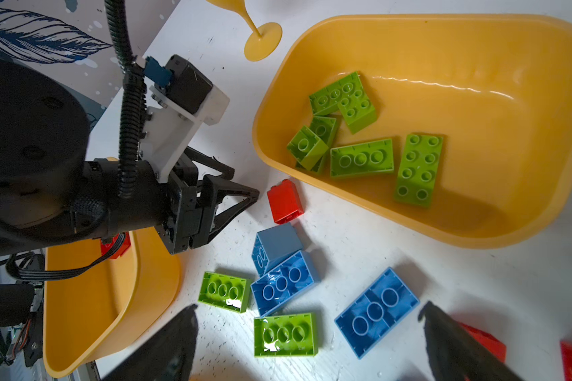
If fog creeps into the image from the top edge, which of the green lego located at (284, 335) or the blue lego located at (277, 243) is swallowed first?
(A) the blue lego
(B) the green lego

(A) the blue lego

If columns are counted from the image's right edge, is the blue brick located at (387, 301)'s column number minus the green lego located at (284, 335)'s negative or positive?
(A) negative
(B) positive

(A) negative

Compared with panning right, does panning the camera left carry less or more chance of the blue brick located at (387, 301) blocking the middle of the view?
(A) less
(B) more

(A) less

A caption banner slides in from one edge of the photo. From which edge, bottom or top, must it come to cover the blue brick located at (387, 301) before the red lego located at (286, 206)?
(A) top
(B) bottom

(B) bottom

